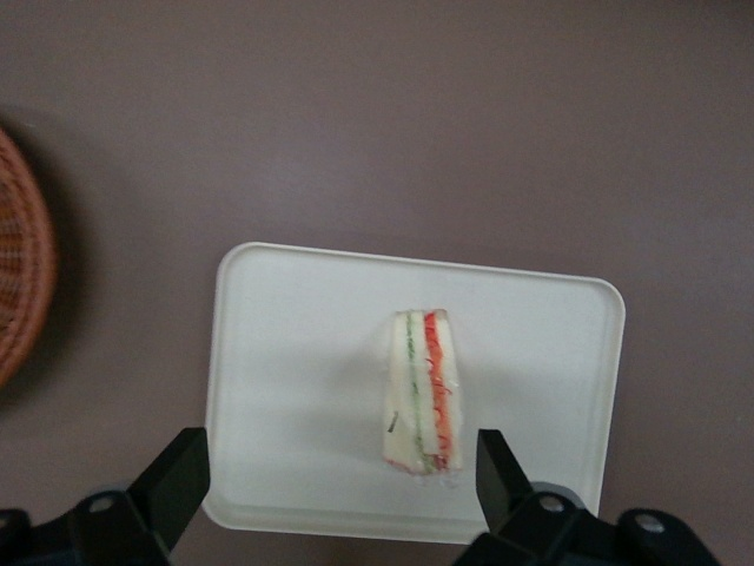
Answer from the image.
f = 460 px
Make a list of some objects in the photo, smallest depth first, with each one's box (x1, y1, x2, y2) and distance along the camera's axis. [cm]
- brown wicker basket: [0, 130, 57, 387], 35.0 cm
- wrapped sandwich: [383, 310, 462, 475], 36.0 cm
- white tray: [204, 243, 624, 544], 42.0 cm

